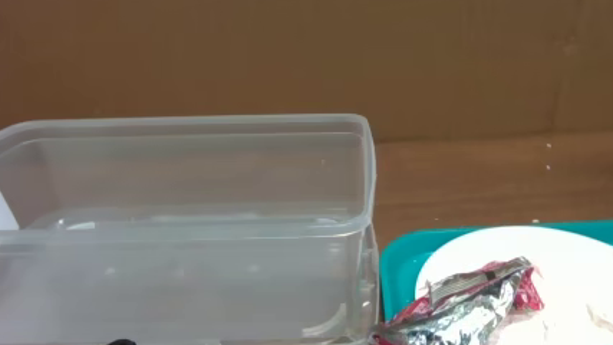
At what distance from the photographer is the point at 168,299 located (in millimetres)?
299

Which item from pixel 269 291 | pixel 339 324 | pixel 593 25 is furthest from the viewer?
pixel 593 25

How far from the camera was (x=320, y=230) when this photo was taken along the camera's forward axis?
0.830ft

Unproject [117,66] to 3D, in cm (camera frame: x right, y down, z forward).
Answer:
(-21.8, -12.2, 58.6)

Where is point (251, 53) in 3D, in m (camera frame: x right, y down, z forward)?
(-0.062, -0.139, 0.573)

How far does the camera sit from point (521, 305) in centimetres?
28.8

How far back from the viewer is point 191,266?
0.282 meters

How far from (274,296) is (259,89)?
0.350 metres

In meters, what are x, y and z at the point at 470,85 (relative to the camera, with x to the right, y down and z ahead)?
(0.209, -0.111, 0.580)

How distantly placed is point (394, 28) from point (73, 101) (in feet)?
1.293

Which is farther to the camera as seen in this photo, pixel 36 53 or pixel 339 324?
pixel 36 53

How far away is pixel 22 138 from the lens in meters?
0.441

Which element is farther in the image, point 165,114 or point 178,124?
point 165,114

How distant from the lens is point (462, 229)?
0.391 meters

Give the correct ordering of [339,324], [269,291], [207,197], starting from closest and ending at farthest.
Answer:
[269,291] < [339,324] < [207,197]

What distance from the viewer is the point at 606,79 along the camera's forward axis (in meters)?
0.570

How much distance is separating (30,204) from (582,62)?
0.630 meters

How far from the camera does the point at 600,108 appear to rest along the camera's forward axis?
58.7 cm

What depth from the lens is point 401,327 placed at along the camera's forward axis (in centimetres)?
26.1

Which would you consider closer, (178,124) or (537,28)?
(178,124)

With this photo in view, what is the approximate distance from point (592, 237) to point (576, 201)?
7.7 centimetres

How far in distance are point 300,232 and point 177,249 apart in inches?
2.86

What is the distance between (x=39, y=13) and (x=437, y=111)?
0.470m
